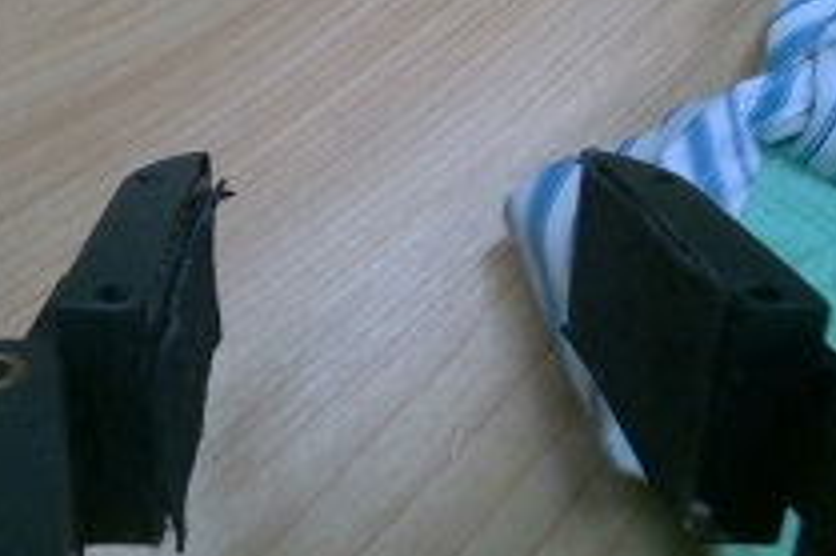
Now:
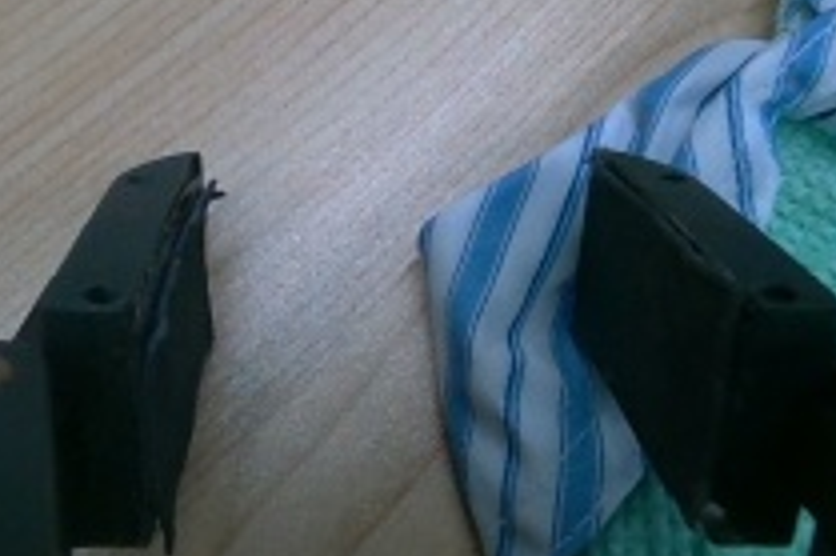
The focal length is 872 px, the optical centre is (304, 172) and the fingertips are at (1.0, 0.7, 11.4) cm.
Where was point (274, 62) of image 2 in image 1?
[400, 113]
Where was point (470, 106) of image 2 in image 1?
[539, 149]
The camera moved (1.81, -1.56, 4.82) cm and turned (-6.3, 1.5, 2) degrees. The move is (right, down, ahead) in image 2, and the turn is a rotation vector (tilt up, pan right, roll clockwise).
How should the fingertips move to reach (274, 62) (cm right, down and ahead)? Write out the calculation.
In image 1: (400, 113)
Lens distortion: small
Without the rotation = (400, 113) rotated by (6.3, -1.5, -2) degrees = (374, 13)
Shift in x = 374 - 274 = 100 px
Pixels from centre = 374 - 304 = 70 px
Depth = (focal length × move right - pixels from centre × move ahead) / shift = (872 × 1.81 - 70 × 4.82) / 100 = (1578.32 - 337.4) / 100 = 1240.92 / 100 = 12.4 cm
Right of the camera = (x - centre x) × depth / focal length = (274 - 304) × 12.4 / 872 = -0.4 cm
Down from the camera = (y - centre y) × depth / focal length = (62 - 172) × 12.4 / 872 = -1.6 cm
Offset = (right, down, depth) - fingertips = (-0.4, -1.6, 12.4) - (1.0, 0.7, 11.4) = (-1.4, -2.3, 1.0) cm
Between the fingers? no
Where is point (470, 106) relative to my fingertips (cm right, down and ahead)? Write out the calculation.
In image 1: (539, 149)
Lens distortion: small
Without the rotation = (539, 149) rotated by (6.3, -1.5, -2) degrees = (514, 45)
Shift in y = 45 - 106 = -61 px
Pixels from centre = 45 - 172 = -127 px
Depth = (focal length × move down - pixels from centre × move ahead) / shift = (872 × (-1.56) - (-127) × 4.82) / (-61) = (-1360.32 - (-612.14)) / (-61) = -748.18 / (-61) = 12.3 cm
Right of the camera = (x - centre x) × depth / focal length = (470 - 304) × 12.3 / 872 = 2.3 cm
Down from the camera = (y - centre y) × depth / focal length = (106 - 172) × 12.3 / 872 = -0.9 cm
Offset = (right, down, depth) - fingertips = (2.3, -0.9, 12.3) - (1.0, 0.7, 11.4) = (1.3, -1.6, 0.9) cm
Between the fingers? maybe
